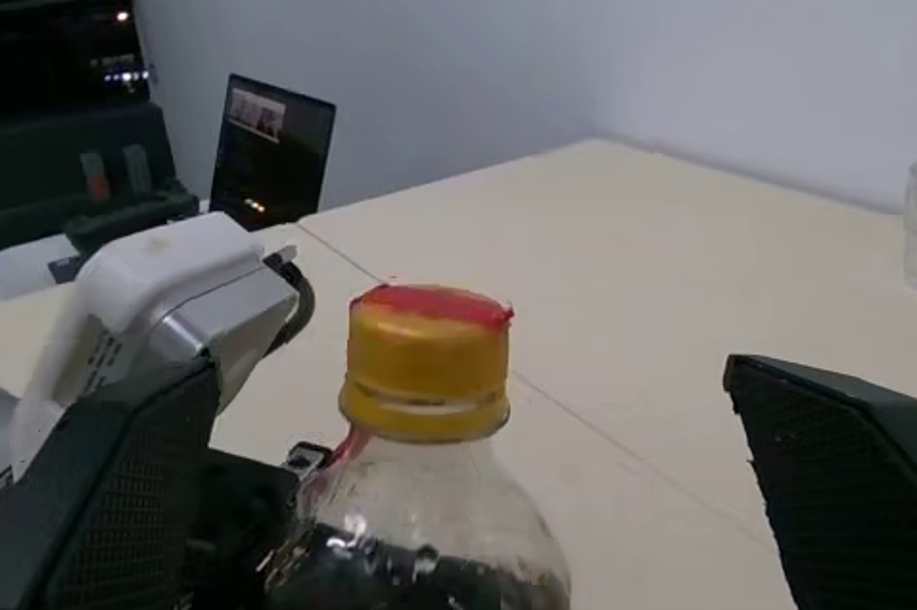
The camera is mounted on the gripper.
1. will need to grip the cap at <426, 359>, how wide is it
It measures about 2.6 cm.
2. What's the z-distance of the cap at <426, 359> from the camera?
11.9 cm or so.
3. Guess how far the dark drink at <438, 601> is from the lens.
Roughly 12.9 cm.
